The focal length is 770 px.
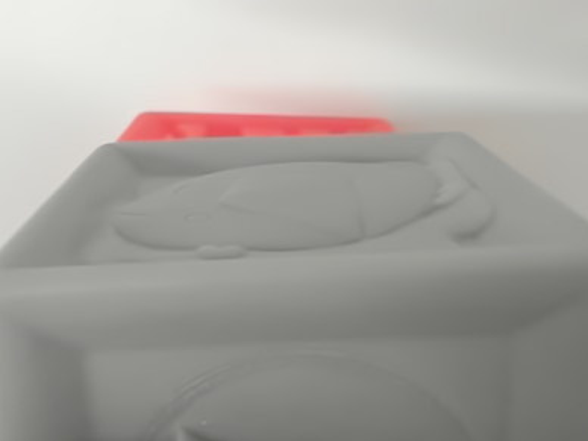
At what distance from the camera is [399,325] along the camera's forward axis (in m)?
0.07

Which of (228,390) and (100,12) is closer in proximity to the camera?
(228,390)

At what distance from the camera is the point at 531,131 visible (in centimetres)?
16.9

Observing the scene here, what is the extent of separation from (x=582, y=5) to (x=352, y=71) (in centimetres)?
4.9

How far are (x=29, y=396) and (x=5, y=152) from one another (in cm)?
11.1

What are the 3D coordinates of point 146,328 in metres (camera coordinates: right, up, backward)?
(-0.013, -0.009, -0.066)

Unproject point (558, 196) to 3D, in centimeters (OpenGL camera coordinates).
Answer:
(5.9, 0.5, -17.3)

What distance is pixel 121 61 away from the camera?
0.16 m

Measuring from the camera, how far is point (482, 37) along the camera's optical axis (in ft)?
0.53

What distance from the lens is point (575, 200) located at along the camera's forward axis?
0.17 m

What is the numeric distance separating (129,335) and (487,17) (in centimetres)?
12.1

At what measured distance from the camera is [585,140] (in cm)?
17.0

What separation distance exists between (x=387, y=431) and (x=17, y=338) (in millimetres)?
34

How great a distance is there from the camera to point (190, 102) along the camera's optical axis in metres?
0.17

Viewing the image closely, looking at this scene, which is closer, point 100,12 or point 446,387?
point 446,387

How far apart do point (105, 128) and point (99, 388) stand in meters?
0.11

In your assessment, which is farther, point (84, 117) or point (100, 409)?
point (84, 117)

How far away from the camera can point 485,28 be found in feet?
0.53

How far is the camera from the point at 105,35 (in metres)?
0.16

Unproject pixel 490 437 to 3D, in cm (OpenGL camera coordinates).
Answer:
(1.9, -2.1, -7.6)
